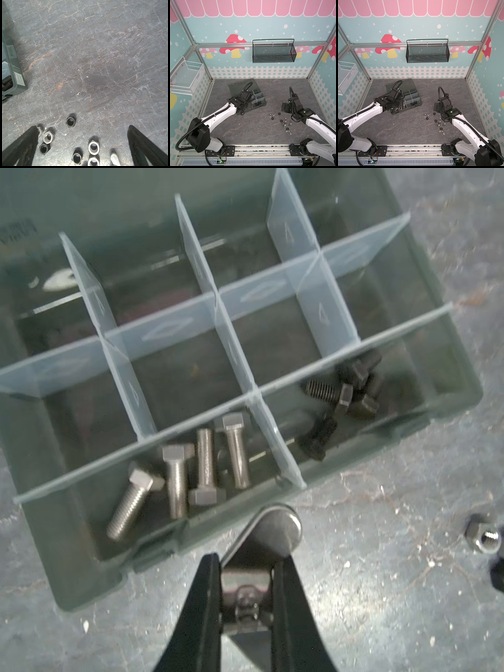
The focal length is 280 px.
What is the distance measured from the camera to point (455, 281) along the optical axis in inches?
10.18

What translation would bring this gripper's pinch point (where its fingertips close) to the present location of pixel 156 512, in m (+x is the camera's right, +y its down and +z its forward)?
(-0.068, 0.015, 0.113)

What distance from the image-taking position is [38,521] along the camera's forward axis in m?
0.162

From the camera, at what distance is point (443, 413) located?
0.640 feet

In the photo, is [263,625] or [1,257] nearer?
[263,625]

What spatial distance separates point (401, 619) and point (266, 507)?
219 mm

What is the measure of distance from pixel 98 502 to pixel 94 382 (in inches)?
3.31

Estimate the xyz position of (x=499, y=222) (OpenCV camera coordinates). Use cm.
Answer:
(23.7, -17.8, 26.9)

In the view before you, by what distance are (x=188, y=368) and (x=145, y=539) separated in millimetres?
122

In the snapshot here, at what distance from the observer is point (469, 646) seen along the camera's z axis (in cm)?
23.5

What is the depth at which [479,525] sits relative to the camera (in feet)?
0.770

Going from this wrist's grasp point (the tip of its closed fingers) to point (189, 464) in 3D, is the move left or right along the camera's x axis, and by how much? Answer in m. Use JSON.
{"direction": "left", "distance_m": 0.043}

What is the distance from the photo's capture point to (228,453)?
0.720ft

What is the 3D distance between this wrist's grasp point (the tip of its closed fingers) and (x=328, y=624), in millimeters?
172

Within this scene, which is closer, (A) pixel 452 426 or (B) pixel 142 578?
(B) pixel 142 578

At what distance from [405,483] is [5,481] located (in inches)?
12.17

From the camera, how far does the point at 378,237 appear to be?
0.648 feet

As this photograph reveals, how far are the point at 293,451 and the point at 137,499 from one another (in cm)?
11.9

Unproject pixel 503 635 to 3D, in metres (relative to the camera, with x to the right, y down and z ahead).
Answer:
(0.205, 0.164, 0.239)

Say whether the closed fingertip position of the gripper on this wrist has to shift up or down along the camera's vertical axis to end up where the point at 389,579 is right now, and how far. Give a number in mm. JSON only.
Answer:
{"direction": "down", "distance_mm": 71}

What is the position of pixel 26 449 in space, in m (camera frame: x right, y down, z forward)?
(-0.143, 0.017, 0.175)

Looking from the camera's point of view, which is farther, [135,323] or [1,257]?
[1,257]

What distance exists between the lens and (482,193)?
26.9 centimetres

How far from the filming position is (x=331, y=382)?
232 millimetres

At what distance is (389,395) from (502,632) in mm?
202

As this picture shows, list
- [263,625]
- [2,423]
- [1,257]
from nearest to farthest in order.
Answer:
[263,625] < [2,423] < [1,257]

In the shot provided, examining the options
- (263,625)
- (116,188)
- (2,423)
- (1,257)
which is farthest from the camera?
(116,188)
